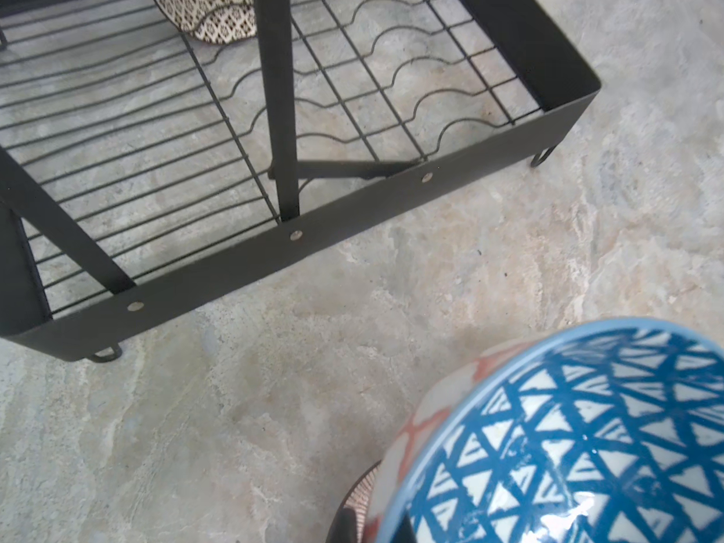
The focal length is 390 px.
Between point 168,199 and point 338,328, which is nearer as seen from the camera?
point 338,328

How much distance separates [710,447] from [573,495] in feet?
0.135

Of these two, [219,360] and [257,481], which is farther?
[219,360]

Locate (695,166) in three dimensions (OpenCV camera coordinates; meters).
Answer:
(0.322, -0.093, 0.379)

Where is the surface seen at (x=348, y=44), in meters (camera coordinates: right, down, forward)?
(-0.012, -0.188, 0.367)

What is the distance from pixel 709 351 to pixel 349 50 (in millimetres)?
352

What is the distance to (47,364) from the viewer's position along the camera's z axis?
251 mm

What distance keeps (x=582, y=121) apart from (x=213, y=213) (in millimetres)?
348

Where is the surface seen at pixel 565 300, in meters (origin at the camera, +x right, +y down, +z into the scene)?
(0.163, 0.023, 0.309)

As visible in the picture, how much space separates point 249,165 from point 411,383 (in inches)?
7.90

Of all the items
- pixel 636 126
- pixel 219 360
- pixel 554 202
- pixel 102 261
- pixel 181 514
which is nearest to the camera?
pixel 102 261

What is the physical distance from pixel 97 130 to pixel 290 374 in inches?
9.18

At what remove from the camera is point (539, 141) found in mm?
309

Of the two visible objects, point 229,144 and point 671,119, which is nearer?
point 229,144

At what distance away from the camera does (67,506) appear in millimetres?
221

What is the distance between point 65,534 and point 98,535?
0.060 feet

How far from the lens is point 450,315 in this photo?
11.53 inches

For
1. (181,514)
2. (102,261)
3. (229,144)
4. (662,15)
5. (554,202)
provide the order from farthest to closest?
(662,15) → (554,202) → (229,144) → (181,514) → (102,261)

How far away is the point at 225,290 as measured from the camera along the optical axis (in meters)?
0.255

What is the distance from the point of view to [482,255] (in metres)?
0.316

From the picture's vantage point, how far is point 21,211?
14.2 centimetres

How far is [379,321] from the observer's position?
0.936 feet

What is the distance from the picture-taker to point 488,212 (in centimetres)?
33.2
